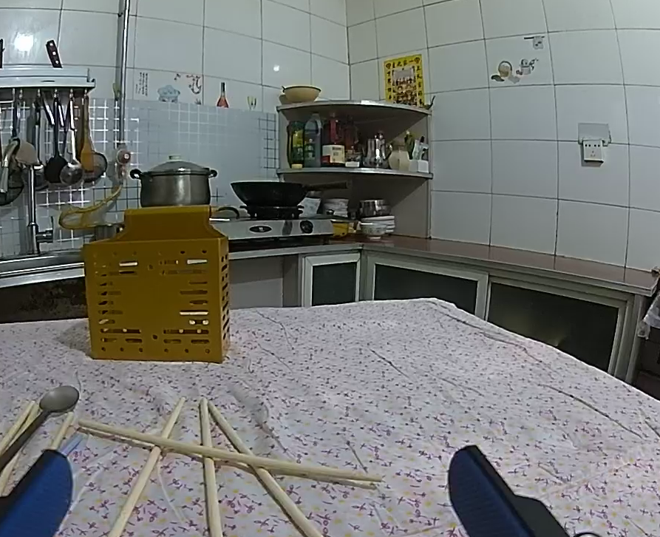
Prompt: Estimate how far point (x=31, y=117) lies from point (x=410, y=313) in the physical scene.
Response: roughly 1.448 m

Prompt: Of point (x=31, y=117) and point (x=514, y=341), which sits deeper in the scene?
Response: point (x=31, y=117)

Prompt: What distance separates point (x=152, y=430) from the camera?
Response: roughly 0.303 m

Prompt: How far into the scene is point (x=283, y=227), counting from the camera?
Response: roughly 1.601 m

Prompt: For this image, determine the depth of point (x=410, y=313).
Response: roughly 0.676 m

